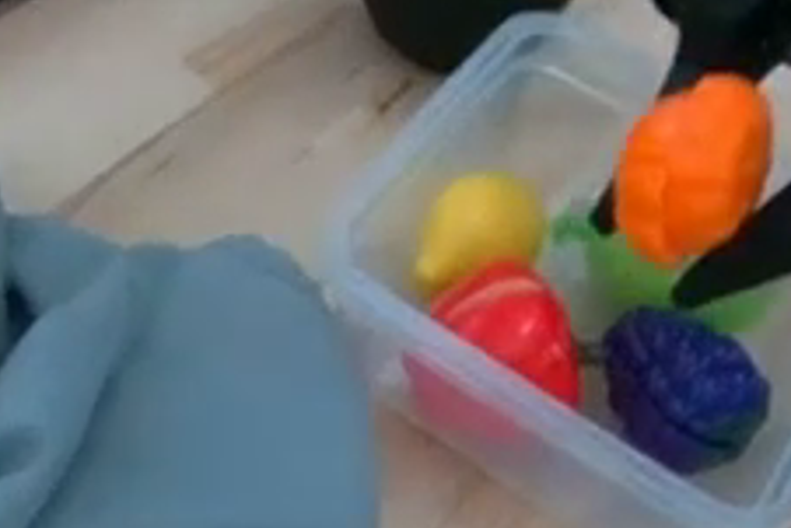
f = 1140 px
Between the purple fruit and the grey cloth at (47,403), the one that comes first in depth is the grey cloth.
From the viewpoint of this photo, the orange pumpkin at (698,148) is 12.8 inches away.
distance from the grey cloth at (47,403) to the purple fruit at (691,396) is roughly 8.1 inches
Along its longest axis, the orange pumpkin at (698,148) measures 2.3 inches.
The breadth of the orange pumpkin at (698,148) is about 1.6 inches.
